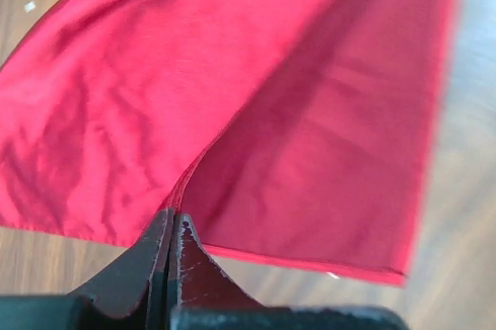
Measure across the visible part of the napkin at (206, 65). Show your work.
Physical size ≈ 29.7 cm
Edge pixels: (22, 39), (437, 98)
Apparent size = √((437 - 22)² + (98 - 39)²) = 419 px
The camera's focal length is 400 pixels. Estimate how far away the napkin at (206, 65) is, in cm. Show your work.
Distance from the camera = focal length × physical size / apparent size = 400 × 29.7 / 419 = 28.4 cm
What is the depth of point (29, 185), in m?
0.353
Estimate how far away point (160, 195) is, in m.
0.308
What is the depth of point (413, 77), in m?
0.232
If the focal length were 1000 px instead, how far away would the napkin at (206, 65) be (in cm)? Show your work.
Distance from the camera = focal length × physical size / apparent size = 1000 × 29.7 / 419 = 70.9 cm
